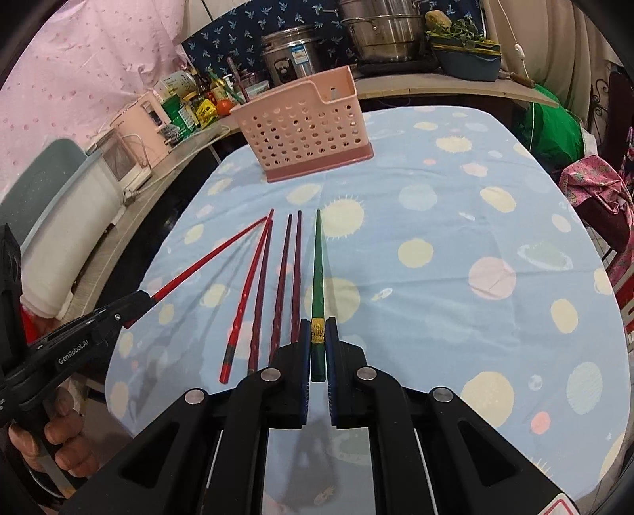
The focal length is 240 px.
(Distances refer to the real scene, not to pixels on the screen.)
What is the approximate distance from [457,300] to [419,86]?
1.947ft

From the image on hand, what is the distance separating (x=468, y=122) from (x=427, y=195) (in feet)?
0.91

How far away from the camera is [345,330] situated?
0.21 meters

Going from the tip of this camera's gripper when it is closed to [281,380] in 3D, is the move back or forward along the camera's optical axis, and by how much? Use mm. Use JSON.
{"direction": "back", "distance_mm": 59}

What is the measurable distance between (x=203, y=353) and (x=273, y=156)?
307mm

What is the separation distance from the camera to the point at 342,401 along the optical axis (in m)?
0.06

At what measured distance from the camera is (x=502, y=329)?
0.15 m

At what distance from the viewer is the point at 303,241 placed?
0.937 feet

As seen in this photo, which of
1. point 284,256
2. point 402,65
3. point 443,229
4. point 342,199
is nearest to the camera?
point 443,229

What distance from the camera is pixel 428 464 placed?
1.92 inches

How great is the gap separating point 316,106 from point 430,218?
0.22 m

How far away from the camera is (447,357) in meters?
0.16

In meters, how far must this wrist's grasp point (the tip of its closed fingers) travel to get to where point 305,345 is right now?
0.04

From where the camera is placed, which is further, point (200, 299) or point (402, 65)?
point (402, 65)

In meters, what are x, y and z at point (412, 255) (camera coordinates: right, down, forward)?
(0.090, -0.010, 0.226)

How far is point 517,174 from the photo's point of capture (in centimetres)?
24.1

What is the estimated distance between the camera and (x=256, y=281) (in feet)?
0.89

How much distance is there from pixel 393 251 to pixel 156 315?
33.1 cm

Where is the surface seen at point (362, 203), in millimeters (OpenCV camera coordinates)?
(54, -77, 291)

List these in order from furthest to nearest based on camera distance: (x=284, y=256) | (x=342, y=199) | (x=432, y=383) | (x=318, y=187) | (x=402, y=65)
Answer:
(x=402, y=65) → (x=318, y=187) → (x=342, y=199) → (x=284, y=256) → (x=432, y=383)

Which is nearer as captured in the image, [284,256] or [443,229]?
[443,229]

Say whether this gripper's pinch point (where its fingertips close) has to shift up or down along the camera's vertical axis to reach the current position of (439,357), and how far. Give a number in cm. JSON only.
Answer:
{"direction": "down", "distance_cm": 3.4}

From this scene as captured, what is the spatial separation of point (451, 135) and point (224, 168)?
0.50 meters

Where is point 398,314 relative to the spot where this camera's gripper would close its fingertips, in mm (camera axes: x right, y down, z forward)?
(66, 4, 68)

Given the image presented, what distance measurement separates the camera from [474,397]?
0.14 meters

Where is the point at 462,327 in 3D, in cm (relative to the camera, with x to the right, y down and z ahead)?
(11.6, 5.0, 17.0)
